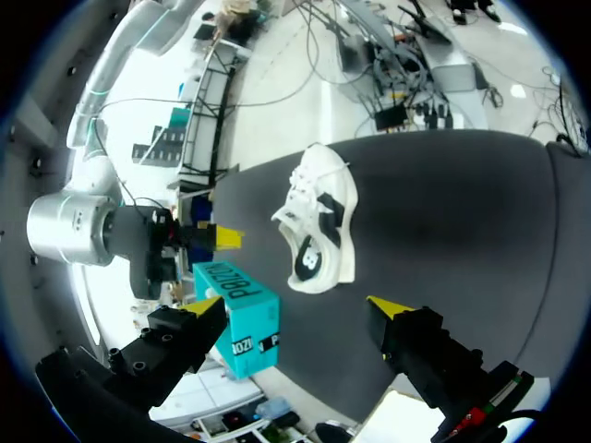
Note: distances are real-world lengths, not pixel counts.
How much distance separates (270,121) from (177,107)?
1568mm

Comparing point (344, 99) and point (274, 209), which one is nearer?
point (274, 209)

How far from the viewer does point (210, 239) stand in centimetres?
22.5

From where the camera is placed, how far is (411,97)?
72.5 cm

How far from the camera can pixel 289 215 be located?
11.83 inches

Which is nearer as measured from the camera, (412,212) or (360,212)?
(412,212)

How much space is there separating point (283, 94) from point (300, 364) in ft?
7.393

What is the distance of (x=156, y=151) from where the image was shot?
200.1 cm

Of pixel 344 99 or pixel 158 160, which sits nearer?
pixel 344 99

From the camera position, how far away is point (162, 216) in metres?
0.181

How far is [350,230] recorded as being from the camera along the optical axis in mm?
370

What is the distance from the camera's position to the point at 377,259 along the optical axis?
327mm

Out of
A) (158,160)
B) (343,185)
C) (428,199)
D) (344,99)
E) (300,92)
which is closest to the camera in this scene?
(428,199)

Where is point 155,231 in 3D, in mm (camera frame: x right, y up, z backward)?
(-159, -5, -179)

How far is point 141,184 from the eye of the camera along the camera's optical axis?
2217 mm

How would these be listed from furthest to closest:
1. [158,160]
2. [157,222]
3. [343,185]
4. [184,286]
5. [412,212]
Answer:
[184,286], [158,160], [343,185], [412,212], [157,222]

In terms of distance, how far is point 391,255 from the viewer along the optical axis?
30.7 centimetres

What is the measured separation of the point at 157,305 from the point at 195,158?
8.592 ft

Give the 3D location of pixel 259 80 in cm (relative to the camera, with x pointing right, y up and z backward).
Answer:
(-52.9, 207.3, -217.3)

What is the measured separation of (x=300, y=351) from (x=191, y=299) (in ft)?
8.929

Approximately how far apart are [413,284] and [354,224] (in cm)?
15.9

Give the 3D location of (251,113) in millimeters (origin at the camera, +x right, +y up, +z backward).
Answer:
(-594, 1499, -2245)

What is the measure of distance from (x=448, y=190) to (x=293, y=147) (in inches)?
61.26
